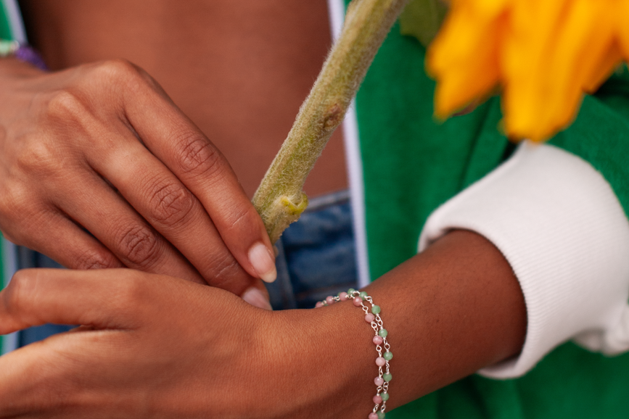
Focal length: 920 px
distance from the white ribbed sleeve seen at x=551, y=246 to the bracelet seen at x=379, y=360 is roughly 10.1 cm
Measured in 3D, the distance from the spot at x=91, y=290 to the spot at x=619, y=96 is 28.1 cm.
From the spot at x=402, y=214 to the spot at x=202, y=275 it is 14.0 cm.
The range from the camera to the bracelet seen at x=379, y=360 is 37.7 cm.
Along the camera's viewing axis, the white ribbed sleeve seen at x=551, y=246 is 41.6 cm out.
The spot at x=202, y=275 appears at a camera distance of 38.1 cm.
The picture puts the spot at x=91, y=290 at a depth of 33.2 cm.
